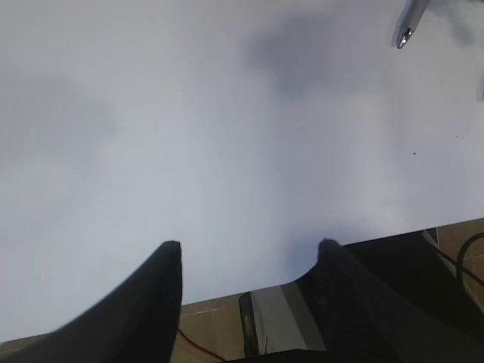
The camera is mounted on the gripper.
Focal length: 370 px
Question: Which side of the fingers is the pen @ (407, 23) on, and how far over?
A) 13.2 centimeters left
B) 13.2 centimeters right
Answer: B)

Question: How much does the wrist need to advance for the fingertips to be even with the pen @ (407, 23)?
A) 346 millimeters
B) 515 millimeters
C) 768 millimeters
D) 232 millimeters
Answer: D)

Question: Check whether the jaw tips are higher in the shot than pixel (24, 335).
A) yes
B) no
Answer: A)

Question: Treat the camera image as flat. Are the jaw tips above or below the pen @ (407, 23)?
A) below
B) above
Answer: A)

